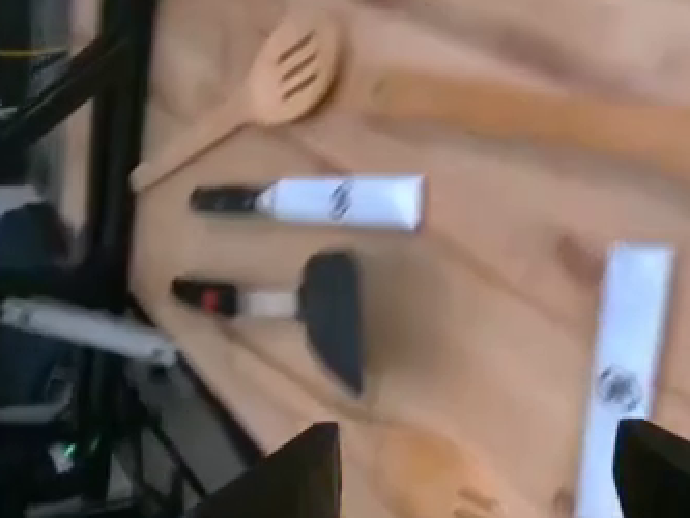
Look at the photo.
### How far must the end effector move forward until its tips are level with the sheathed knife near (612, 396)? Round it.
about 16 centimeters

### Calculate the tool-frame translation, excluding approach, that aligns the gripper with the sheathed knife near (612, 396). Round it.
right 7 centimeters, down 7 centimeters

